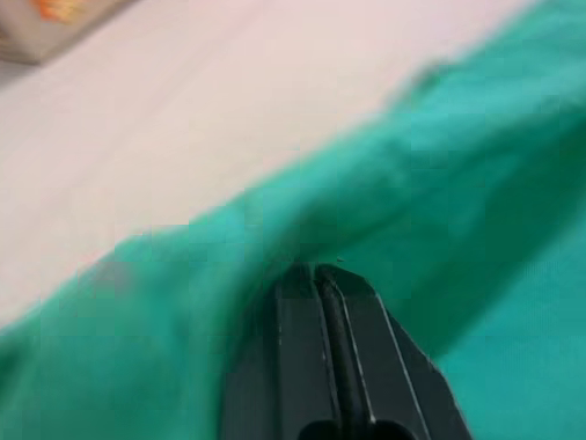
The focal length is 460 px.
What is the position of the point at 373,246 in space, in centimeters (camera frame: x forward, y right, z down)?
(9.7, 1.7, 0.6)

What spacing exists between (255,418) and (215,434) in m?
0.01

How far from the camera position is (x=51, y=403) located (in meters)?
0.07

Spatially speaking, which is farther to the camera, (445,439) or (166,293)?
(166,293)

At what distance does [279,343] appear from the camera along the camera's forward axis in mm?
64

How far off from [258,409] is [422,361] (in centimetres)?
2.5

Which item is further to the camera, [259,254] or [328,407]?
[259,254]

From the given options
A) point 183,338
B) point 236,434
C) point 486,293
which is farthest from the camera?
point 486,293

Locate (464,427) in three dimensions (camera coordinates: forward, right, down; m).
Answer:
(0.058, 0.022, 0.027)

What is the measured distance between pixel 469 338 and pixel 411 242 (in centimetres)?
2.6

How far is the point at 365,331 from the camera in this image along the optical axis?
6.8cm

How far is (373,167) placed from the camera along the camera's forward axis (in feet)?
0.31

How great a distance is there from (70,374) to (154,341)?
15 millimetres

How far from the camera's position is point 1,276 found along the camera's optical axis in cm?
24.6

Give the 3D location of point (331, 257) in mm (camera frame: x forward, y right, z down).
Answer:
(91, 8, 8)

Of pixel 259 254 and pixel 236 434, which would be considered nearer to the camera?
pixel 236 434

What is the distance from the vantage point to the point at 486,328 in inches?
4.07

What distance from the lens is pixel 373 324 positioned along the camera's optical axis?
0.07 meters

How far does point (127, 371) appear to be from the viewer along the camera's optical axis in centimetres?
7.3

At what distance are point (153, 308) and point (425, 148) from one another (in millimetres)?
65

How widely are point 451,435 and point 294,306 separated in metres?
0.03

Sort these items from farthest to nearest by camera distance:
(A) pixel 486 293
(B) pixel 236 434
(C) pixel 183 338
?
(A) pixel 486 293, (C) pixel 183 338, (B) pixel 236 434

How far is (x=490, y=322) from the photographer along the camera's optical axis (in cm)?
10.4
